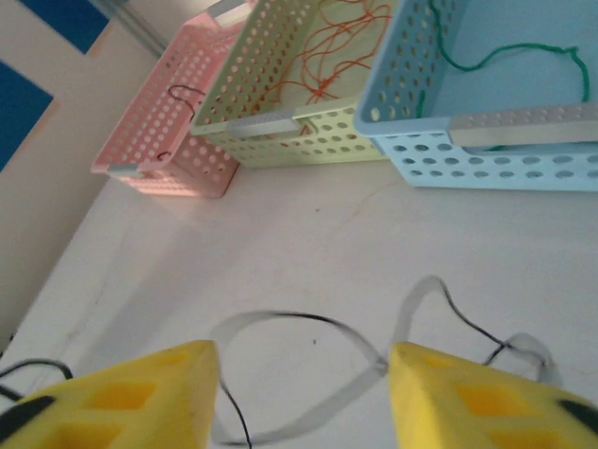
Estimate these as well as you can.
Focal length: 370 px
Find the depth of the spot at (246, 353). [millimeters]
Around 307 millimeters.
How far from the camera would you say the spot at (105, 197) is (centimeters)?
Estimated at 65.4 centimeters.
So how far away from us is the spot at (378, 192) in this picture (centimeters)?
Roughly 30.8 centimeters.
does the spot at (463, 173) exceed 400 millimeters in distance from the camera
No
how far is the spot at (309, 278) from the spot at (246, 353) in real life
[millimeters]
About 81 millimeters.
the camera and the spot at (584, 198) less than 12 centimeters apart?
No
